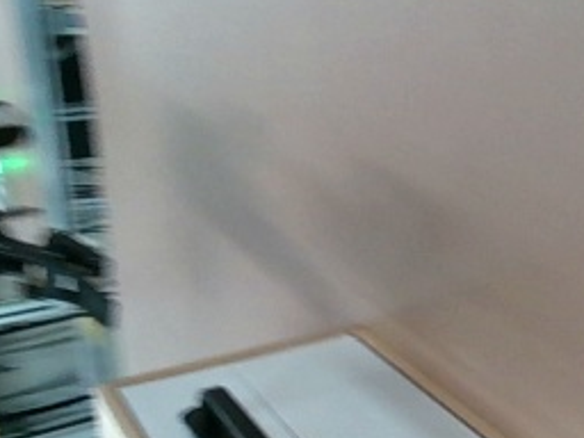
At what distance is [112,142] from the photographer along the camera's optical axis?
1.356 metres

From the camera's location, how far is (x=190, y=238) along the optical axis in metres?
1.083

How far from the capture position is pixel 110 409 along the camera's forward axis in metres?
0.590

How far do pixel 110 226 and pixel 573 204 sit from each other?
111.2 cm

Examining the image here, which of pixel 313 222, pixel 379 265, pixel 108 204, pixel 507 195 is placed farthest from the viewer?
pixel 108 204

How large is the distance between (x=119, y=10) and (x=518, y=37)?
0.825 metres

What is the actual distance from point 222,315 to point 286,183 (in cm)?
28.0

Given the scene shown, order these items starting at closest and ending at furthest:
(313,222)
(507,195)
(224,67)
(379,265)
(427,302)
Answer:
1. (507,195)
2. (427,302)
3. (379,265)
4. (313,222)
5. (224,67)

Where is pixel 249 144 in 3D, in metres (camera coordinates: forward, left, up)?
(0.859, 0.037, 0.069)

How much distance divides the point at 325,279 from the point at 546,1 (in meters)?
0.366

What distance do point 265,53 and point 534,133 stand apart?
0.365 m

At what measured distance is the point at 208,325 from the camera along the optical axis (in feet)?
3.562

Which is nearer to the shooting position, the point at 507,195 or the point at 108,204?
the point at 507,195

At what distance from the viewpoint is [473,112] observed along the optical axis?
1.703 feet

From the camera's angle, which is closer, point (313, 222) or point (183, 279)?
point (313, 222)

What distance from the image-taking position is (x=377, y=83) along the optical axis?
61.9 cm

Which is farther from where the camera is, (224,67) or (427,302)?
(224,67)

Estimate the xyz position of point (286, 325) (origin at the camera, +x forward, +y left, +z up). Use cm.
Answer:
(85.0, 0.4, -10.1)

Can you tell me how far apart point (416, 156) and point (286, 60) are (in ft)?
0.675

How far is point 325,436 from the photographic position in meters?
0.547

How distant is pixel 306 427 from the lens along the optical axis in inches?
22.05

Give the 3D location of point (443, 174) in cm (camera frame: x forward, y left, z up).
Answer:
(55.9, -9.7, 2.8)

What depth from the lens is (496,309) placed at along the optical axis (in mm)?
528
